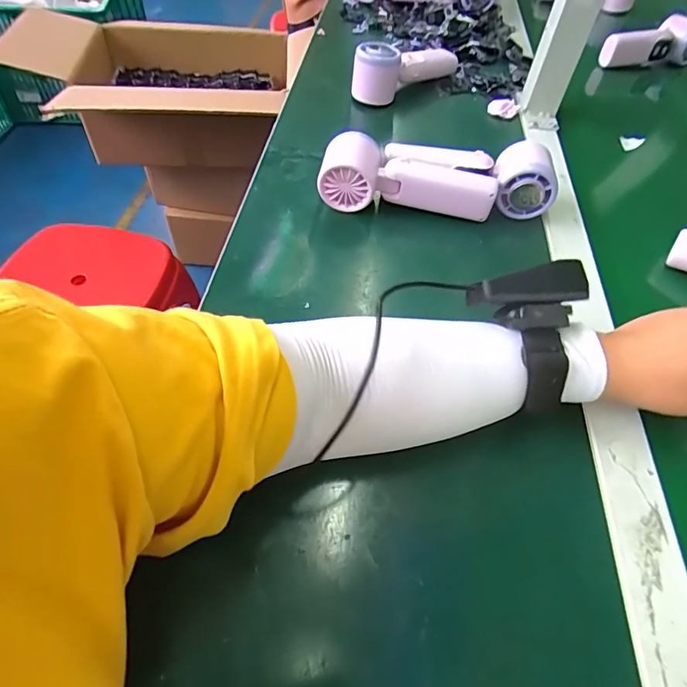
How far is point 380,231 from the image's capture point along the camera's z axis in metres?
0.469

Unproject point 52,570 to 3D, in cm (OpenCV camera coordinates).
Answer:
(-9.7, 7.6, 15.7)

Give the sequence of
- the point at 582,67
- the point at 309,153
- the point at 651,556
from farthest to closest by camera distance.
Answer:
the point at 582,67 → the point at 309,153 → the point at 651,556

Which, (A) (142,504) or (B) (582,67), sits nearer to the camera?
(A) (142,504)

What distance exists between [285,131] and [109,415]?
48.1 cm

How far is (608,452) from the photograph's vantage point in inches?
12.62

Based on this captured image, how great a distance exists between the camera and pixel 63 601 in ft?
0.535

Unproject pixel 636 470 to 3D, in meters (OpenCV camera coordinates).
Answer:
(0.194, 0.084, 0.313)

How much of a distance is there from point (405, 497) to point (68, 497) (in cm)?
19.8

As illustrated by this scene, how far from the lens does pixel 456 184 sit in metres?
0.432

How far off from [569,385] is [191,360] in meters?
0.227

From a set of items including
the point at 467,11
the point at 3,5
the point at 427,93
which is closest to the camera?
the point at 427,93

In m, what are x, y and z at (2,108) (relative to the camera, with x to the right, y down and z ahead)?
(-1.350, -0.930, 1.868)

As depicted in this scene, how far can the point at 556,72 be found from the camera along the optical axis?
55.4cm

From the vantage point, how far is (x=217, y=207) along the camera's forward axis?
1.286 m

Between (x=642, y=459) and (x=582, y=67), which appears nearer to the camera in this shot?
(x=642, y=459)

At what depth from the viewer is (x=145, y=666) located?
236mm

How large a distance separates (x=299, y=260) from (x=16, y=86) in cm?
206.3

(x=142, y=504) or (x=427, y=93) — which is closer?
(x=142, y=504)

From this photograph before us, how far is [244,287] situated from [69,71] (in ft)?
2.887

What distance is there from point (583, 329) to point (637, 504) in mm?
116

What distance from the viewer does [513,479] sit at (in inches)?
12.04

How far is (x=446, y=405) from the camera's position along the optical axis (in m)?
0.289
